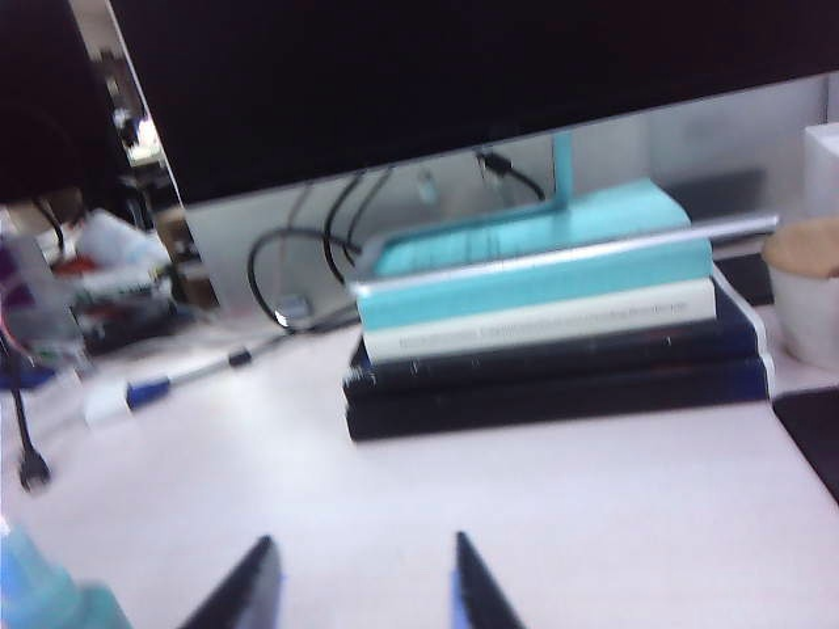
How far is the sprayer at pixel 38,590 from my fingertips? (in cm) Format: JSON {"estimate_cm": 21.4}
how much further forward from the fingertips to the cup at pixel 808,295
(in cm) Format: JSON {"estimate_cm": 27.5}
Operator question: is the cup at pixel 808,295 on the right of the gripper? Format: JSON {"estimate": true}
